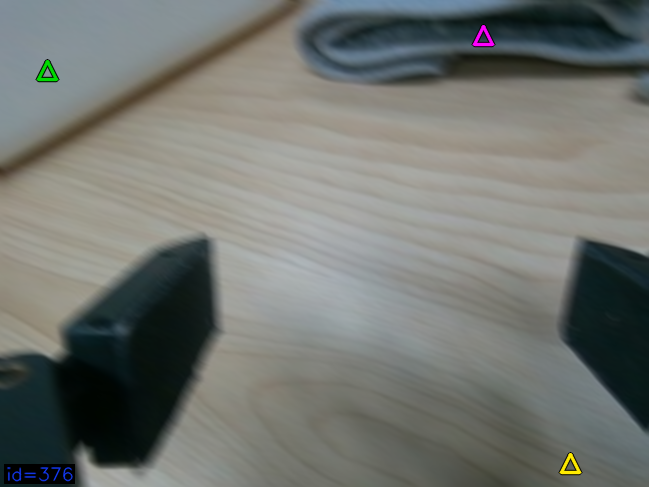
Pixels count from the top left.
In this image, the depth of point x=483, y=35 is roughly 17 cm.
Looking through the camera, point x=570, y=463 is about 11 cm away.
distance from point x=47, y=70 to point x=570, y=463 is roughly 25 cm
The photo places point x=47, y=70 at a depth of 20 cm.
